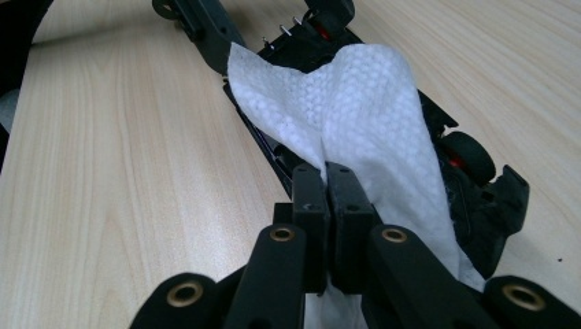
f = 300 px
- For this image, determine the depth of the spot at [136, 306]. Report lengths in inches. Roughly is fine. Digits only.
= 5
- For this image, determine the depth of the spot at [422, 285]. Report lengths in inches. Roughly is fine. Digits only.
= 2
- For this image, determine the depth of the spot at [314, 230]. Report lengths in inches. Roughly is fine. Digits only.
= 3
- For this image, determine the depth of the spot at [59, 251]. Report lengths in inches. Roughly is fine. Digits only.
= 6
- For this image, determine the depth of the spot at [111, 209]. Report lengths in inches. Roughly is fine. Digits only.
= 6
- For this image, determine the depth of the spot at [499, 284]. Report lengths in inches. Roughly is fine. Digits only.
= 2
